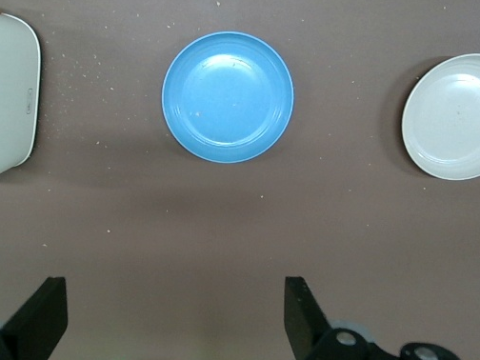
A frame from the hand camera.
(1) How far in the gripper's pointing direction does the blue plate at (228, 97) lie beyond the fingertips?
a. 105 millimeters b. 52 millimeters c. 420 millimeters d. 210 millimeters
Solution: c
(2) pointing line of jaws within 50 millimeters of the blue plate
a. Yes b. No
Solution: b
